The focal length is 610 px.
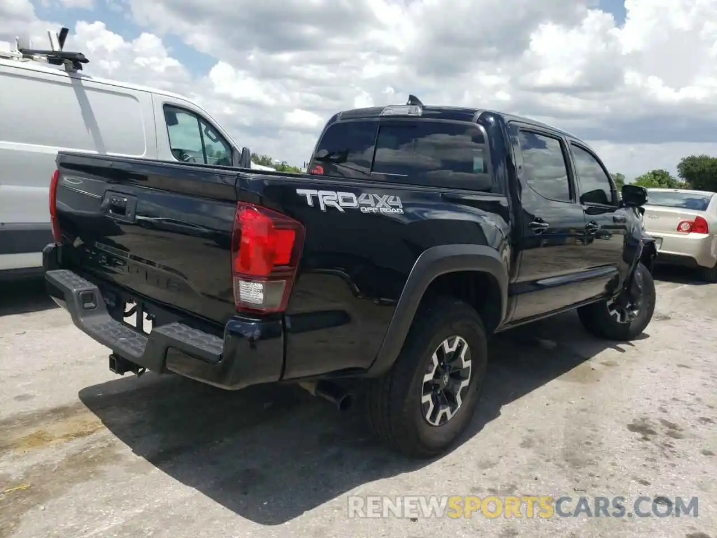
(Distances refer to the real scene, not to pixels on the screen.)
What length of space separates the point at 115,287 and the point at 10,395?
1290 millimetres

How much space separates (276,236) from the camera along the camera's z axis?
2.42 meters

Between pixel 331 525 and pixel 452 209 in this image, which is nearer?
pixel 331 525

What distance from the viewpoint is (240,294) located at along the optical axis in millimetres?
2479

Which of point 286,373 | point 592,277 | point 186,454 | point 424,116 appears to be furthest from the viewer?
point 592,277

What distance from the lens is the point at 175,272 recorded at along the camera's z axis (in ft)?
9.18

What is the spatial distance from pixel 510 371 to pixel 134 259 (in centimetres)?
318

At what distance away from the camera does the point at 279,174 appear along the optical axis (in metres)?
2.73

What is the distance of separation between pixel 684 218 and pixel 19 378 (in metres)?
9.46

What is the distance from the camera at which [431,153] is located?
4043 millimetres

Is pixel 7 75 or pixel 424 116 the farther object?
pixel 7 75

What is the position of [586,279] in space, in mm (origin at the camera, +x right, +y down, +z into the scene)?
(1843, 84, 4891)

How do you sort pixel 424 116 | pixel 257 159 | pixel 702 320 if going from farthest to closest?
pixel 257 159 > pixel 702 320 > pixel 424 116

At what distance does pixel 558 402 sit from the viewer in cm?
437

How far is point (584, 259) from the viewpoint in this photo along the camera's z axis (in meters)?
4.79

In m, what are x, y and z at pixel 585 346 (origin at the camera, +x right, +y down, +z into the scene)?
(2.20, 0.75, 5.87)

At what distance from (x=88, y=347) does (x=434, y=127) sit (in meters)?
3.20

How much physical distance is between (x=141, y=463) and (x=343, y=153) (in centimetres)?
257

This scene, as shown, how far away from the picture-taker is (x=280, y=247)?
2434 mm

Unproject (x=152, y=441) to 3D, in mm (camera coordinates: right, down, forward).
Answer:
(-1142, 953, 3352)

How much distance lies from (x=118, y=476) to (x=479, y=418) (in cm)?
222

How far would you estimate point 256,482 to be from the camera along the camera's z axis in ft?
9.90
